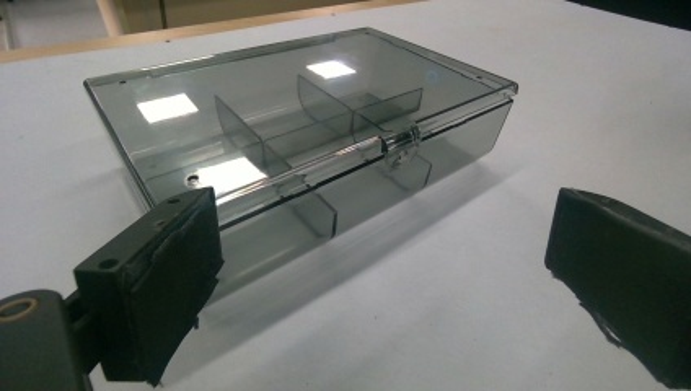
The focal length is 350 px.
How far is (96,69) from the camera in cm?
29.0

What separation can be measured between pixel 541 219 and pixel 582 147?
92mm

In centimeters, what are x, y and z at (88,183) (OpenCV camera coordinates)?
(-13.4, -0.6, 18.4)

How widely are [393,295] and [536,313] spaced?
0.190ft

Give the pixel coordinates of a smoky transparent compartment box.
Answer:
(300,137)

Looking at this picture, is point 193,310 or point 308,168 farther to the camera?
point 308,168

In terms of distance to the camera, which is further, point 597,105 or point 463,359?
point 597,105

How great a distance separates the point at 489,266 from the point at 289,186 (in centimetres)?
9.8

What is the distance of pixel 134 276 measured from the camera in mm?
57

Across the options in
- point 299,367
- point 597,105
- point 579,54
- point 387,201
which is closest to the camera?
point 299,367

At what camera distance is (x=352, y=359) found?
124mm

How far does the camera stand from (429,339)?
0.131m

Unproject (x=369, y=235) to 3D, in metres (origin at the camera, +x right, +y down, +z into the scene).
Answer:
(0.012, 0.019, 0.168)

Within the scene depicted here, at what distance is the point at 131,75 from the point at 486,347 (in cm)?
20.2

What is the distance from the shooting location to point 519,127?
0.253 metres

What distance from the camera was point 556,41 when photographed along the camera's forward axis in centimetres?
41.3

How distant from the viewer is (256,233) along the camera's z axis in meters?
0.130

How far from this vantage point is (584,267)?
8.0 cm
